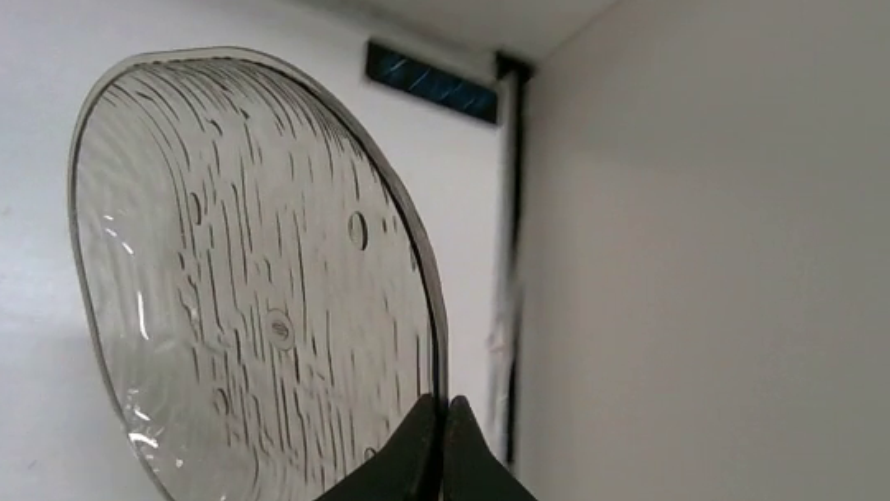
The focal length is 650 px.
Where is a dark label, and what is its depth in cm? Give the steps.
Pixel: (391, 68)
Opposite edges: (366, 58), (497, 110)
Apparent size = sqrt((497 - 366)^2 + (110 - 58)^2) = 141 px
Physical size: about 10.5 cm
Distance from the camera = focal length * physical size / apparent size = 650 * 10.5 / 141 = 48.4 cm
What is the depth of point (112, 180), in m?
0.19
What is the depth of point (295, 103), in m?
0.15
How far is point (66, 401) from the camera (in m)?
0.32
